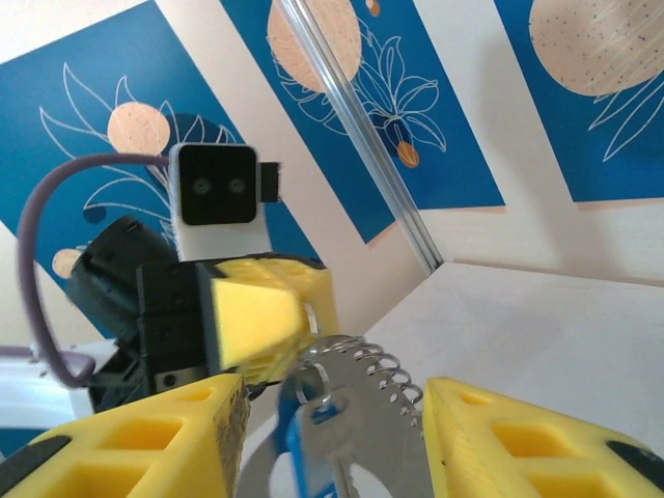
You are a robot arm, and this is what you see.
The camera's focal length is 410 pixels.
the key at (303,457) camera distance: 0.129 meters
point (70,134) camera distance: 0.674 meters
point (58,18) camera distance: 0.660 meters
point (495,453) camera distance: 0.060 meters
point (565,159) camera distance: 0.567 meters
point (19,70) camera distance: 0.641 meters
